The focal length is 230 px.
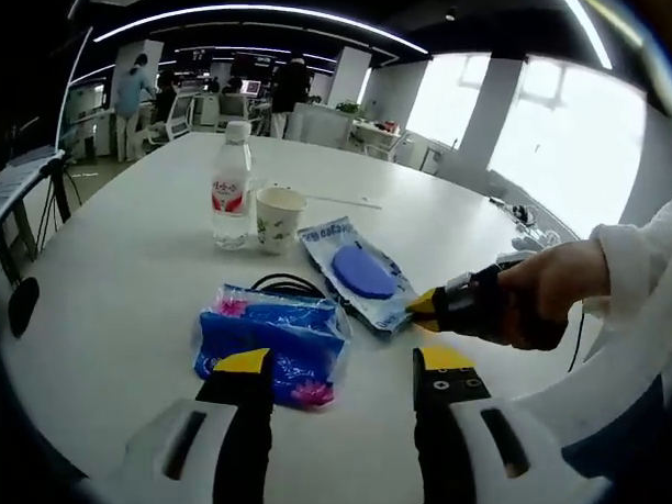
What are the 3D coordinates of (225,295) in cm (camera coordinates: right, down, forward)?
(-11.8, 4.7, 22.5)

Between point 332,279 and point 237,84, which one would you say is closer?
point 332,279

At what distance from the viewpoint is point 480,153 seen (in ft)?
7.563

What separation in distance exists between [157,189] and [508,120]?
10.414 feet

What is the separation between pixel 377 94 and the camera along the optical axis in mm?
5158

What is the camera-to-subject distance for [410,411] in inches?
7.47

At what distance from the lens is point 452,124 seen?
2878 millimetres

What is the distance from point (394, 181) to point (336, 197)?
0.372m

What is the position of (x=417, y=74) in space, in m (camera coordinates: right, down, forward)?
(1.690, -3.746, 3.582)

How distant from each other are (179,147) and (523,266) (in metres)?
0.972

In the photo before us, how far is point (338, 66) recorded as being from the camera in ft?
14.662

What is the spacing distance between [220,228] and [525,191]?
8.790ft

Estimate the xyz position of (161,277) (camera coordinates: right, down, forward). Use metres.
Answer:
(-0.227, 0.033, 0.238)

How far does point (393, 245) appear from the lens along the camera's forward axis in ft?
1.465

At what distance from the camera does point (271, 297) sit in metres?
0.237

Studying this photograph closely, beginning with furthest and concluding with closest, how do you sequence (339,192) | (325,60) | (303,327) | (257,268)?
1. (325,60)
2. (339,192)
3. (257,268)
4. (303,327)

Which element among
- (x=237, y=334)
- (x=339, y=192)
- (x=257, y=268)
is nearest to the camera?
(x=237, y=334)

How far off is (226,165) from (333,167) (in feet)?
1.874

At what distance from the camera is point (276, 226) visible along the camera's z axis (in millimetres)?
302

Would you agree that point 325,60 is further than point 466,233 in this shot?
Yes

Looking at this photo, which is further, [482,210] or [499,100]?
[499,100]

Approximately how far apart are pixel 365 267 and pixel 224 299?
0.207 metres

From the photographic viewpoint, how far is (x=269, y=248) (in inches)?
12.85
